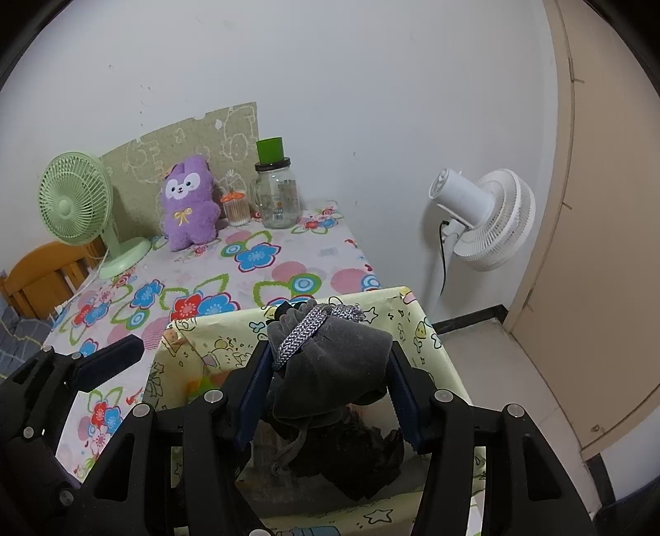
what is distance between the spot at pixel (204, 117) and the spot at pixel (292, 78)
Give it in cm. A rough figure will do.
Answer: Approximately 23 cm
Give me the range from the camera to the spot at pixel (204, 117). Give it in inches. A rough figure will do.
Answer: Approximately 18 in
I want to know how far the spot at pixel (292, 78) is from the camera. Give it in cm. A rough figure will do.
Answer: Approximately 44 cm
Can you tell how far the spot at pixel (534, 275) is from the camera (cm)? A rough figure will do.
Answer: Approximately 85 cm
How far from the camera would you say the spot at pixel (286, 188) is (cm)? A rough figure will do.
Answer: Approximately 47 cm
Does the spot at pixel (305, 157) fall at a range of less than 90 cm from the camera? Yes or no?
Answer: Yes
